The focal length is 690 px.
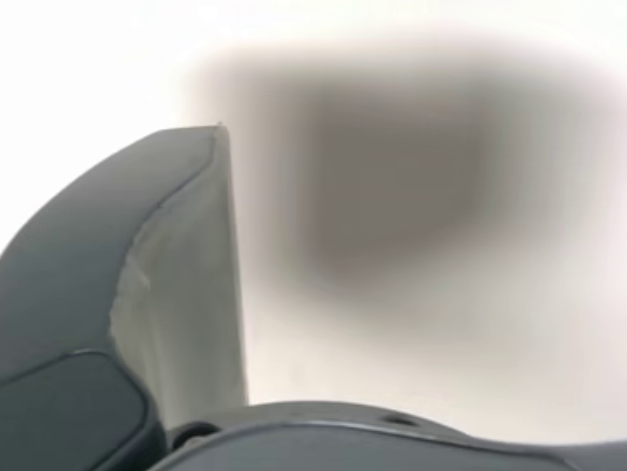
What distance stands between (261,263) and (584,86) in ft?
0.43

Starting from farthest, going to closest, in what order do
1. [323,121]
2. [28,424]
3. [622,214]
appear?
1. [622,214]
2. [323,121]
3. [28,424]

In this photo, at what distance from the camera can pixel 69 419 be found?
0.217ft

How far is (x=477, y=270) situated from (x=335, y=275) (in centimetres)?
5.4

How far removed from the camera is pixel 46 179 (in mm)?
251

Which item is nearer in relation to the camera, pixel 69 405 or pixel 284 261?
pixel 69 405

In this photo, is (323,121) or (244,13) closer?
(244,13)

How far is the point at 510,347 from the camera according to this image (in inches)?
11.61

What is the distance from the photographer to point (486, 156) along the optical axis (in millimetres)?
251

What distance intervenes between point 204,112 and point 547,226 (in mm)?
133

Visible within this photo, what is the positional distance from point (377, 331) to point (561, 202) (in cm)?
8.7

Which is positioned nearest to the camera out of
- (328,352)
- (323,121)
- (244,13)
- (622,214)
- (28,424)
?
(28,424)

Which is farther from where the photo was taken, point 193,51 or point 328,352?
point 328,352

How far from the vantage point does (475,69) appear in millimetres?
234

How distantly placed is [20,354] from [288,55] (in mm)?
175

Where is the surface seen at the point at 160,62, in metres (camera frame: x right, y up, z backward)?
(-0.053, 0.060, -0.229)

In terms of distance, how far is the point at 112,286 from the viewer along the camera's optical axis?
80 mm

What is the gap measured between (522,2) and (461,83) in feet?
0.10

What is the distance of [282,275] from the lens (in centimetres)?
27.5

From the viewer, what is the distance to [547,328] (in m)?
0.29

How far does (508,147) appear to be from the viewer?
0.25 meters

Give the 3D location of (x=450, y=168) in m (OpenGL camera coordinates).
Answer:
(0.049, 0.024, -0.253)

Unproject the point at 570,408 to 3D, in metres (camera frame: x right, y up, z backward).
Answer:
(0.108, -0.074, -0.312)
